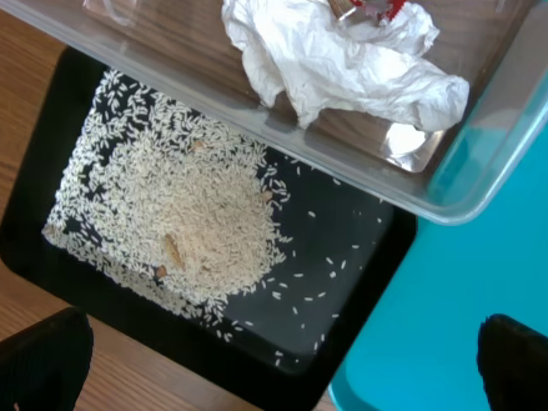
Operator: Sideways and up-down adjustment to point the claw at the black tray near (283, 386)? Reply in plain English.
Robot: Needs 0.3 cm left and 21.1 cm down to point at the black tray near (283, 386).
Operator: How far ahead along the tool axis is the black tray near (283, 386) from the TCP? Reply in plain English.
Robot: 14.8 cm in the pointing direction.
